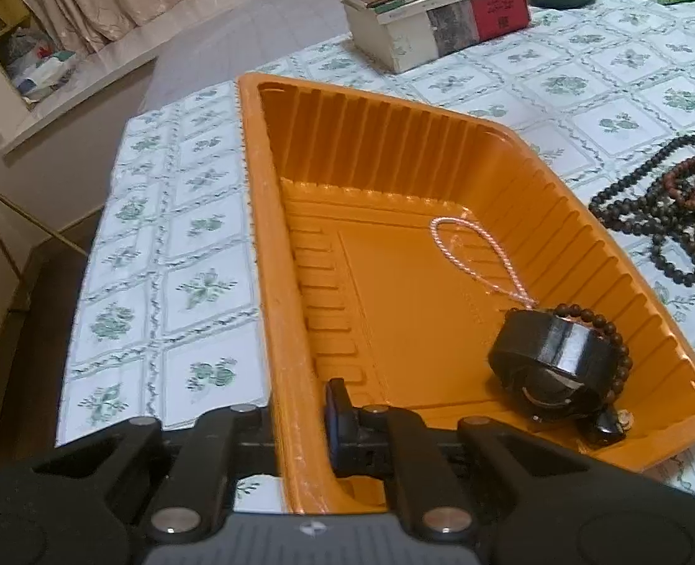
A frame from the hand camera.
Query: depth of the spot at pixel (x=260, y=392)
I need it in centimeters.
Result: about 29.8 cm
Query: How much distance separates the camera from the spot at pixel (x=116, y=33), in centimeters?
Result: about 165.5 cm
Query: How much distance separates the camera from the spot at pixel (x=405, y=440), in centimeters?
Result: about 9.0 cm
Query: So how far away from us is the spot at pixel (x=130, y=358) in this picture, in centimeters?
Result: about 34.7 cm
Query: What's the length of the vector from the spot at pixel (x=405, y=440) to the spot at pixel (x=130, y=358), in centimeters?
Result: about 32.0 cm
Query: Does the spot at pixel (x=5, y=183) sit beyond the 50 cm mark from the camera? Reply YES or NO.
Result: YES
